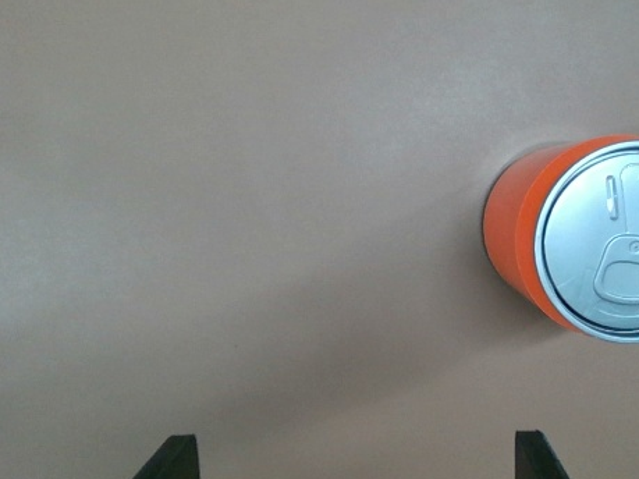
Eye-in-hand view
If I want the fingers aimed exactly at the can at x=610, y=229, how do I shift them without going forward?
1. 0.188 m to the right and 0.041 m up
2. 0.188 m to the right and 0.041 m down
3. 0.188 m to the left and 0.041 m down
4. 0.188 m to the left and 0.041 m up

1.

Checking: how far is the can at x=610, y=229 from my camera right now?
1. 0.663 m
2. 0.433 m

2.

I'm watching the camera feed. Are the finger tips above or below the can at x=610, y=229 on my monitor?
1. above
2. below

2.

